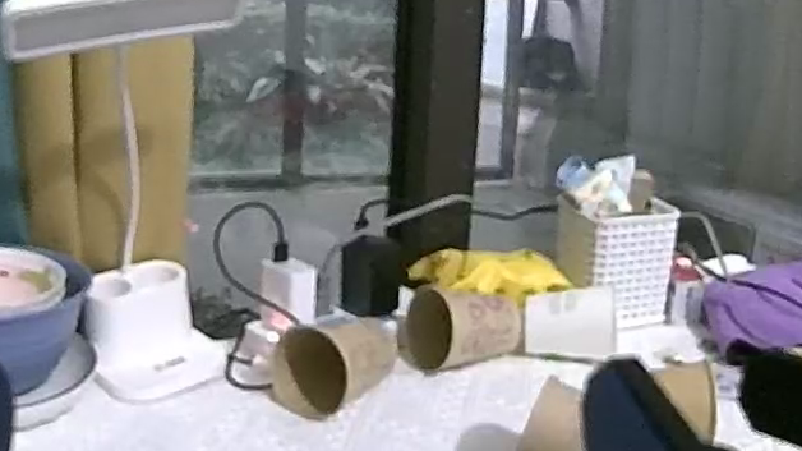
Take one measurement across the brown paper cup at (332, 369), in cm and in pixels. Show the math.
Physical size ~ 9.6 cm
Edge pixels: (271, 377), (394, 362)
Size in the image = sqrt((394 - 271)**2 + (377 - 362)**2) = 124 px
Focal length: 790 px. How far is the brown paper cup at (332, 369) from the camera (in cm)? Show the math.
Depth = focal length * physical size / size in the image = 790 * 9.6 / 124 = 61.2 cm
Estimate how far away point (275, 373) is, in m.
0.59
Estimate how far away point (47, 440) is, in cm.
50.3
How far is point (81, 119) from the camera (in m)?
0.60
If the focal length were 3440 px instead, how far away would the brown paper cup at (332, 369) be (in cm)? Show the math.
Depth = focal length * physical size / size in the image = 3440 * 9.6 / 124 = 266.3 cm
